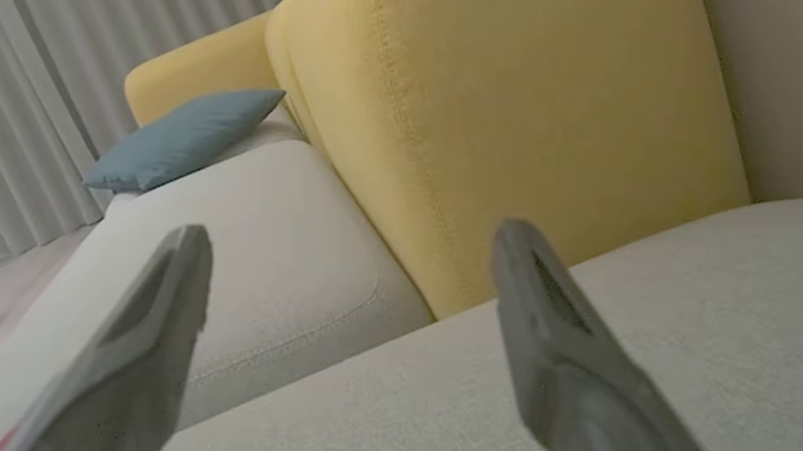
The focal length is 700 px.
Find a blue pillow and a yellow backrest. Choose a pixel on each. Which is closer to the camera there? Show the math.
Blue pillow: at (175, 145), depth ~ 176.5 cm
Yellow backrest: at (490, 50), depth ~ 57.1 cm
Comparison: 57.1 < 176.5
Answer: yellow backrest
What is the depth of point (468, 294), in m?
0.636
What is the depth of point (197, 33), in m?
3.711
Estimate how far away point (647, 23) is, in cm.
58.2
